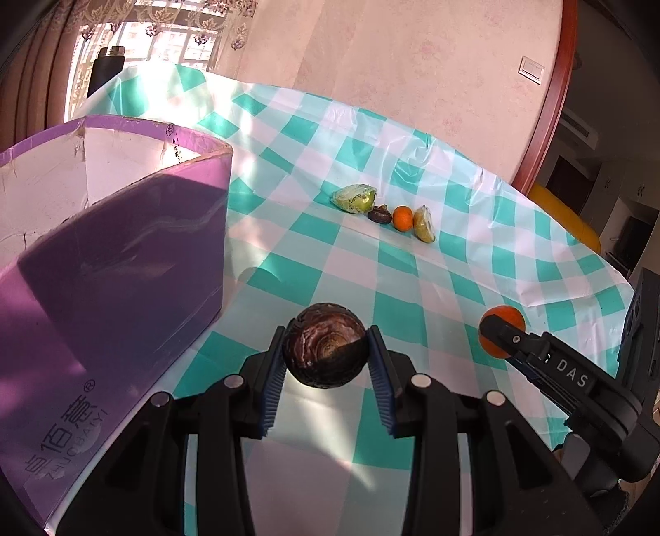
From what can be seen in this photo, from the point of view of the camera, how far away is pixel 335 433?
131 millimetres

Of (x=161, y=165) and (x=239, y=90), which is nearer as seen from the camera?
(x=161, y=165)

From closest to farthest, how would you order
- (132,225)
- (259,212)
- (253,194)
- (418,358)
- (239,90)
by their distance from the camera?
(132,225) < (418,358) < (259,212) < (253,194) < (239,90)

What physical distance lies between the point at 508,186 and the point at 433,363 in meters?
0.436

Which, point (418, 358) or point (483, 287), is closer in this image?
point (418, 358)

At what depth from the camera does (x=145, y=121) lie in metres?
0.136

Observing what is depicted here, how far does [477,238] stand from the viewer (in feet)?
1.375

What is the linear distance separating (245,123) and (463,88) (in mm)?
753

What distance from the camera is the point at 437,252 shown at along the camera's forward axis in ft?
1.272

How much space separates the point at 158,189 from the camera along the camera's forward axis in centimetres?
7.0

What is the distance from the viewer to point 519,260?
0.396 m

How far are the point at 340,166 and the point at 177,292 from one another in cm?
39.1

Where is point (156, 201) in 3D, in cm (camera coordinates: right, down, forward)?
(-6.0, -2.4, 7.2)

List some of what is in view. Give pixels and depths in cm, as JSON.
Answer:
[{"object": "dark brown round fruit", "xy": [325, 345], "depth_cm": 10.1}, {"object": "checked tablecloth", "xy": [413, 264], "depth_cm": 32.8}, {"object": "purple box", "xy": [124, 264], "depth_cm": 6.6}]

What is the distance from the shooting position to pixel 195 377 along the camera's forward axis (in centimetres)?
13.1

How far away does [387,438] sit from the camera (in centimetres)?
13.5

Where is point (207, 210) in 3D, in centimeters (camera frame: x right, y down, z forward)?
(-5.8, -2.8, 10.9)

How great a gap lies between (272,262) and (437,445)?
218 mm
